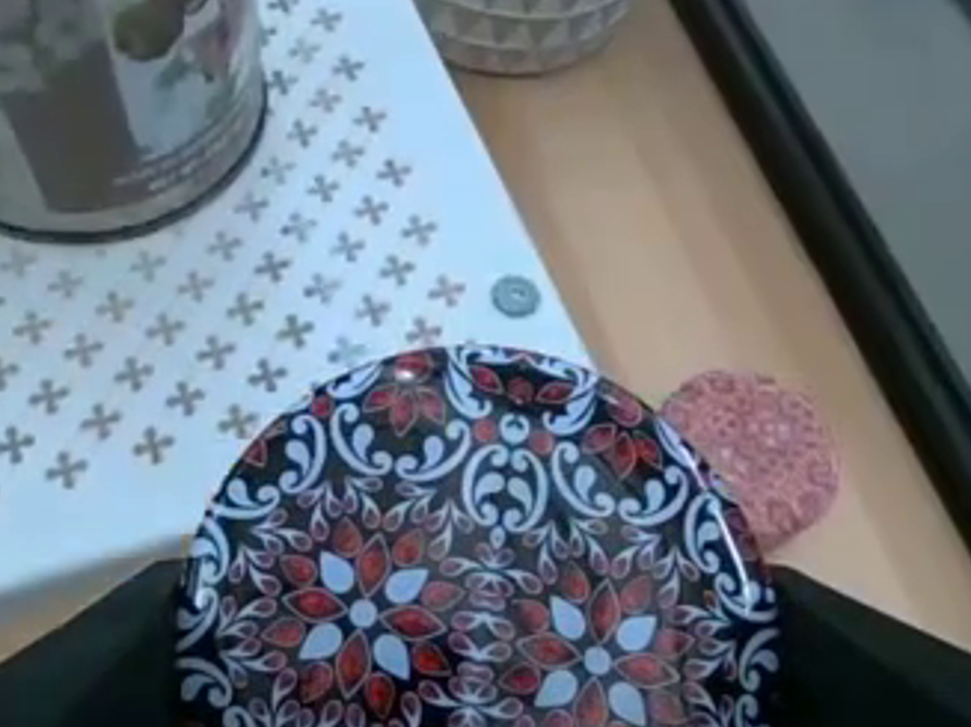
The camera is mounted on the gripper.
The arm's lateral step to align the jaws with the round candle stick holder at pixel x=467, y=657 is 0.3cm to the left.
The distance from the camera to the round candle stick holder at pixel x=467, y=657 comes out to 8.9cm.
